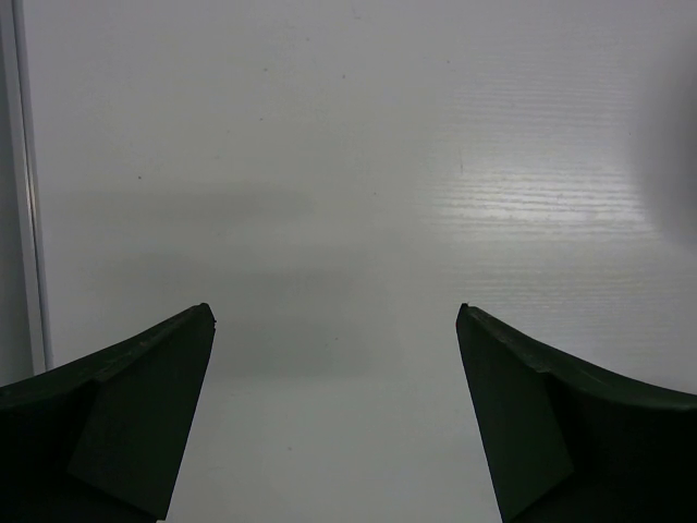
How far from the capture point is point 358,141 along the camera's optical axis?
27.4 centimetres

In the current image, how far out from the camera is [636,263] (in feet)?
0.90

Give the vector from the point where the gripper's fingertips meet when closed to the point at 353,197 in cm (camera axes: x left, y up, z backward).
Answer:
(-0.7, 6.0, -12.9)

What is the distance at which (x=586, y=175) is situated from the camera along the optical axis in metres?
0.27

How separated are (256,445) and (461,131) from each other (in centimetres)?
25.5

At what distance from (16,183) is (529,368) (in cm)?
34.3

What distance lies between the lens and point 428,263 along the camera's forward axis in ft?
0.92

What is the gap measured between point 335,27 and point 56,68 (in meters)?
0.19

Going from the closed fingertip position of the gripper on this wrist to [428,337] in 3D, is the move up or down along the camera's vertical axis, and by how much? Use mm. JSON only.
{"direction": "down", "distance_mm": 32}

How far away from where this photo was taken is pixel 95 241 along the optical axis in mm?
291

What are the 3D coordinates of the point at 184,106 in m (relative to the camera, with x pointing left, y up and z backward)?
(0.110, 0.102, -0.278)

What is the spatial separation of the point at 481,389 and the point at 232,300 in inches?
8.10

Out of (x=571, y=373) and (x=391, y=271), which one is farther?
(x=391, y=271)

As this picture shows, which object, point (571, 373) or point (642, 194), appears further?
point (642, 194)

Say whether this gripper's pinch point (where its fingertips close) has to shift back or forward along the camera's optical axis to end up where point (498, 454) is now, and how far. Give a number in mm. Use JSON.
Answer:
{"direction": "back", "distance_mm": 39}

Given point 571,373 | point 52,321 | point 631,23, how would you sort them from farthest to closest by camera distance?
point 52,321
point 631,23
point 571,373

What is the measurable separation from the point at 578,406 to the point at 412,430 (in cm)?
24.1

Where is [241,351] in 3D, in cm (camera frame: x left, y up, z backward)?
(7.7, -6.2, -29.4)

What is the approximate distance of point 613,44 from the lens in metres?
0.26

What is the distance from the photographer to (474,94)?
0.878ft

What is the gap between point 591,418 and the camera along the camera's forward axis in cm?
6.6

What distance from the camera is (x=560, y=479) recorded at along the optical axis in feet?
0.25

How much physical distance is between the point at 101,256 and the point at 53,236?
0.120ft

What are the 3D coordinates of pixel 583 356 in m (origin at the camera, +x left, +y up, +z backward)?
(-0.153, -0.063, -0.282)

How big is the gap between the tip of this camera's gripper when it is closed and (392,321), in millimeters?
142

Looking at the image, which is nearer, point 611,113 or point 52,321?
point 611,113

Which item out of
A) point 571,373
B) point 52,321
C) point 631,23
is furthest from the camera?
point 52,321
